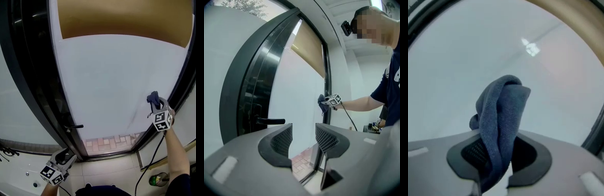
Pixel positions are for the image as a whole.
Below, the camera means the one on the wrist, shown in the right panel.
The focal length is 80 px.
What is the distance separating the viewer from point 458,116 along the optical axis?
156mm

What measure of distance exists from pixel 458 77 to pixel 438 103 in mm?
87

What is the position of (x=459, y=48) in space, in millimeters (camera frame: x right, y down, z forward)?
(-122, -130, 158)

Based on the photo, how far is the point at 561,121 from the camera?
5.98 inches

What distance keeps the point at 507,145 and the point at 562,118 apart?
0.477 feet

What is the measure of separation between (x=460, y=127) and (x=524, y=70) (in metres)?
0.19

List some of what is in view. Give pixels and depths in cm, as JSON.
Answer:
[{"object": "cloth", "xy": [502, 110], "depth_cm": 7.7}]

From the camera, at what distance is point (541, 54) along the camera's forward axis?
0.502 ft

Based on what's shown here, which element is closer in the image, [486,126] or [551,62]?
[486,126]

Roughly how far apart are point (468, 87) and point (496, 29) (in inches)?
6.54

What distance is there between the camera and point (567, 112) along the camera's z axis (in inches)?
5.96

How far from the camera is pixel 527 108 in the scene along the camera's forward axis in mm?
154

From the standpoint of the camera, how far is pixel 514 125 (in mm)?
77

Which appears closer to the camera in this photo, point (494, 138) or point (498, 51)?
point (494, 138)

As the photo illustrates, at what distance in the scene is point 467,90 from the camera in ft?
0.51

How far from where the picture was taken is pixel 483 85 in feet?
0.51

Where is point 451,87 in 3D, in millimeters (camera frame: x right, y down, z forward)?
(-131, -23, 158)
